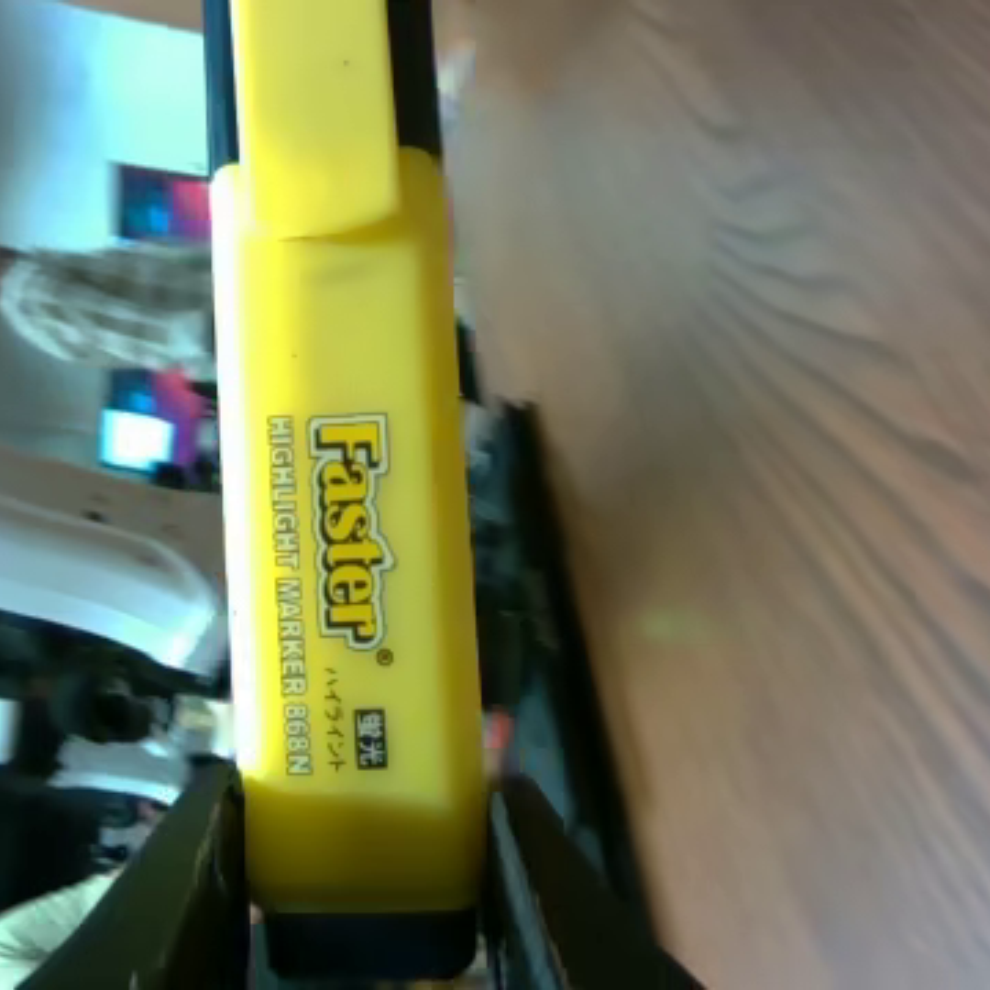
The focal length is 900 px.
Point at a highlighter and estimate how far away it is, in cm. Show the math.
Location: (331, 551)
Edges: (223, 495), (462, 480)
Size in the image = √((462 - 223)² + (495 - 480)²) = 239 px
Actual size ≈ 2.3 cm
Depth = focal length × actual size / size in the image = 900 × 2.3 / 239 = 8.7 cm
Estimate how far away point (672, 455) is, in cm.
36.4
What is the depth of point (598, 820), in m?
0.371
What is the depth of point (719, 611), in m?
0.318
